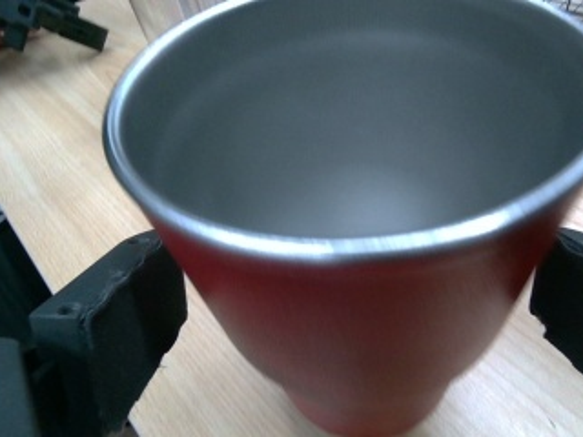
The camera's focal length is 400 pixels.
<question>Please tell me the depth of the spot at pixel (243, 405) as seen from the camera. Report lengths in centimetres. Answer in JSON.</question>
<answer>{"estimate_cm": 16.2}</answer>
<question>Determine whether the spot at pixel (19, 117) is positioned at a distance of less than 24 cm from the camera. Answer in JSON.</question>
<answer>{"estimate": false}</answer>
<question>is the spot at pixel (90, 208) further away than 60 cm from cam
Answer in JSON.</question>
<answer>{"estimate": false}</answer>
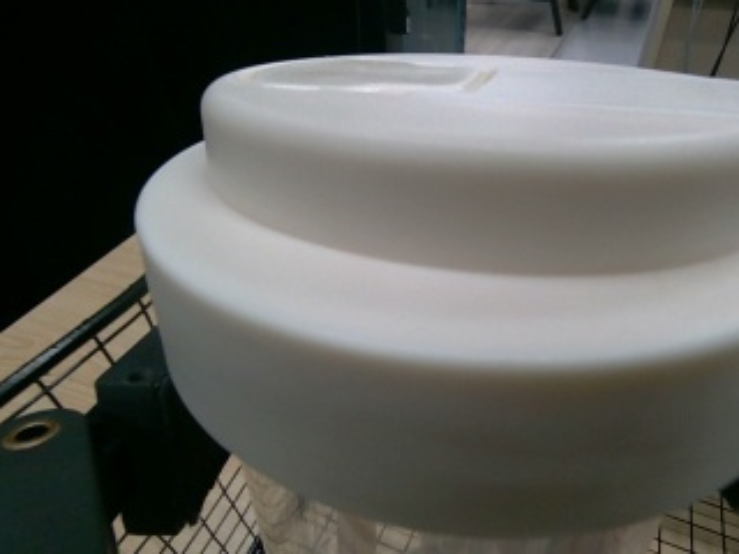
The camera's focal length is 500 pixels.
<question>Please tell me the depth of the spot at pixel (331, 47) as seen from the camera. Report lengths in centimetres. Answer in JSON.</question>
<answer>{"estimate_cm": 115.0}</answer>
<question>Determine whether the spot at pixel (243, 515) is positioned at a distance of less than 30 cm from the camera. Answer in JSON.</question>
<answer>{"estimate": true}</answer>
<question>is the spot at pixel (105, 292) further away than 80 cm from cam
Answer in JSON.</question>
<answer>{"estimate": false}</answer>
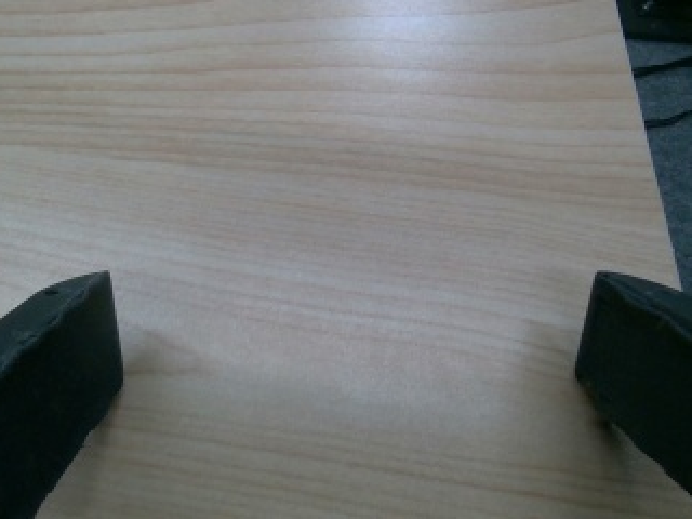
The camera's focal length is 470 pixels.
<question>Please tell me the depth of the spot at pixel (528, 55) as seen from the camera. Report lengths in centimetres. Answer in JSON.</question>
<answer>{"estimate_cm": 14.4}</answer>
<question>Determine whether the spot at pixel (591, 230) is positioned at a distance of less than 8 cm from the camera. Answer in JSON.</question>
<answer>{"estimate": false}</answer>
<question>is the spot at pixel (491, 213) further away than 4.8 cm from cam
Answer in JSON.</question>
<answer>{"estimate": true}</answer>
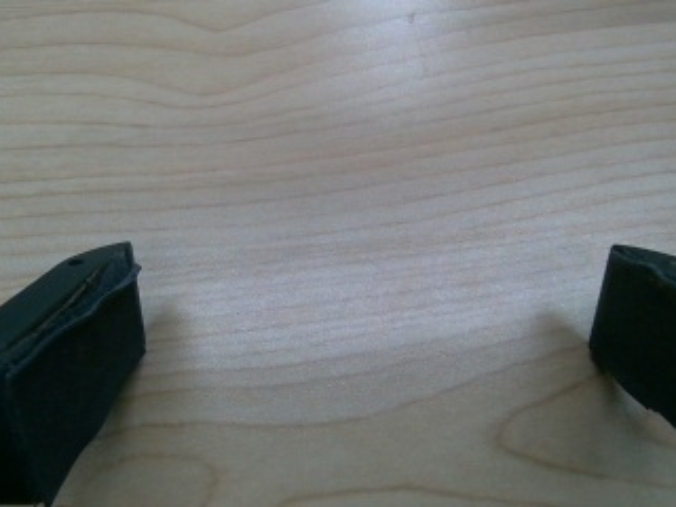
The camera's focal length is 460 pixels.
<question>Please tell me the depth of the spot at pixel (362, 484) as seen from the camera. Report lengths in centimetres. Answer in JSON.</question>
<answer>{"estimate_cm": 8.9}</answer>
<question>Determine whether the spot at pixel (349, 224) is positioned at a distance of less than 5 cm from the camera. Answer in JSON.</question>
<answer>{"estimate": false}</answer>
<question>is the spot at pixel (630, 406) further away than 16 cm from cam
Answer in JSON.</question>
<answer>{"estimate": false}</answer>
